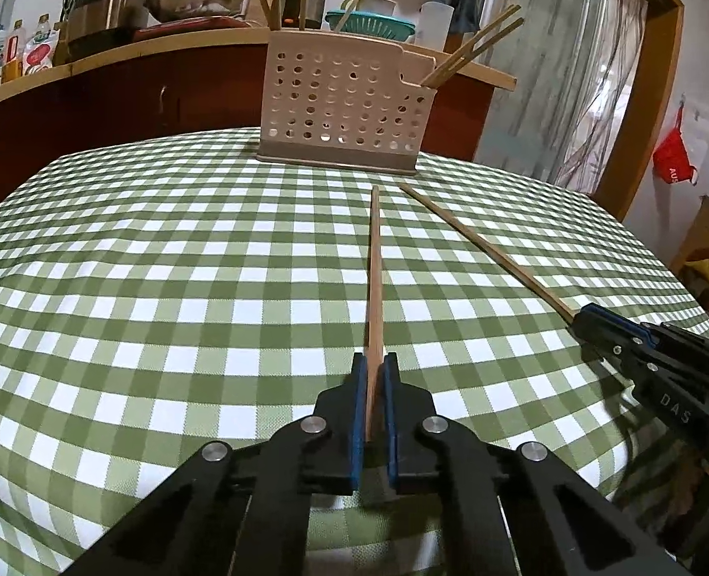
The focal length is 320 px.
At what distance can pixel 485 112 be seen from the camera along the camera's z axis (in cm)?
64.0

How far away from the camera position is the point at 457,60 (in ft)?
0.826

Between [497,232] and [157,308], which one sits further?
[497,232]

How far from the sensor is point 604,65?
1.091 metres

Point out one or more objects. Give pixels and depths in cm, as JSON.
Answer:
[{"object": "chopstick", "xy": [374, 272], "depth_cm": 18.2}, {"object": "green checked table", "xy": [169, 288], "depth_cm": 15.2}]

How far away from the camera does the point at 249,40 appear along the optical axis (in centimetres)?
47.9

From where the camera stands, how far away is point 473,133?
0.673 metres

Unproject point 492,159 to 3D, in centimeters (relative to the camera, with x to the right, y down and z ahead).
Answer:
(75.6, -71.5, 153.5)

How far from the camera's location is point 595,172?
1.631m

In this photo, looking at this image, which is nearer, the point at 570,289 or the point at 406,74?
the point at 570,289

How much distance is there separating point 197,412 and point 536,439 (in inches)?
5.61

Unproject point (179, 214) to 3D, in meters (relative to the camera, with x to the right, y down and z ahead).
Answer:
(-0.135, -0.055, 0.212)

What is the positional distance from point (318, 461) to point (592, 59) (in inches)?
76.71

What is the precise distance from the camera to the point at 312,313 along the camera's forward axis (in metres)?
0.155

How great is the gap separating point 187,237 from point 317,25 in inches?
30.93

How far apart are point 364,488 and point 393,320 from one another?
3.40 inches

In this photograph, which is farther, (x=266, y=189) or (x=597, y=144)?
(x=597, y=144)

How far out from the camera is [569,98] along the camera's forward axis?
1169 mm
